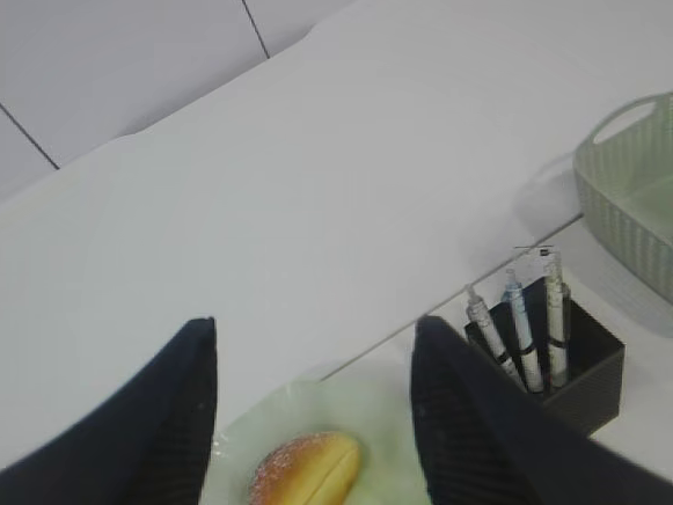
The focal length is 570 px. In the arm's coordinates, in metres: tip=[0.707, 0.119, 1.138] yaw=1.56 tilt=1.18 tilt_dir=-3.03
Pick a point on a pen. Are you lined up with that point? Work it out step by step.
Pen: at (529, 360)
Where the gripper would land if lowered vertically: below the image
Error right in the image ~ 0.078 m
Error up in the image ~ 0.153 m
Image right, in the arm's axes = (cos(yaw), sin(yaw)) = (cos(1.56), sin(1.56)) = (0.011, 1.000)
Image up, in the arm's axes = (-sin(yaw), cos(yaw)) = (-1.000, 0.011)
Move = error right * image right + error up * image up = 0.078 * (0.011, 1.000) + 0.153 * (-1.000, 0.011) = (-0.152, 0.080) m
Goal = tip + move = (0.707, 0.119) + (-0.152, 0.080) = (0.555, 0.199) m
Length of the move = sqrt((-0.152)**2 + 0.080**2) = 0.172 m
Lined up (within 0.02 m)? 0.172 >= 0.02, so no
